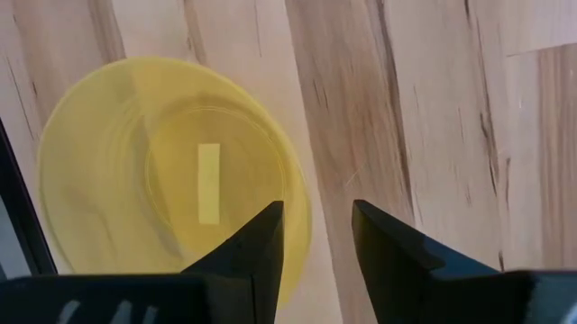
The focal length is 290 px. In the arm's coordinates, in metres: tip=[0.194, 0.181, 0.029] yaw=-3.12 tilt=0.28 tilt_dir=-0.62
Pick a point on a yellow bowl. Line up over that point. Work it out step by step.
Yellow bowl: at (167, 162)
Spot straight below the gripper: (333, 184)
Offset right in the image ≈ -0.090 m
Offset up in the image ≈ 0.009 m
Image right, in the arm's axes = (cos(yaw), sin(yaw)) = (cos(-3.12), sin(-3.12)) = (-1.000, -0.022)
Image up, in the arm's axes = (-sin(yaw), cos(yaw)) = (0.022, -1.000)
Move = offset right · image right + offset up · image up = -0.090 · (-1.000, -0.022) + 0.009 · (0.022, -1.000) = (0.090, -0.007) m
Target = tip + move = (0.194, 0.181) + (0.090, -0.007) = (0.284, 0.174) m
Distance to move = √(0.090² + (-0.007)²) = 0.090 m
Lined up before moving (within 0.02 m)? 0.090 ≥ 0.02, so no
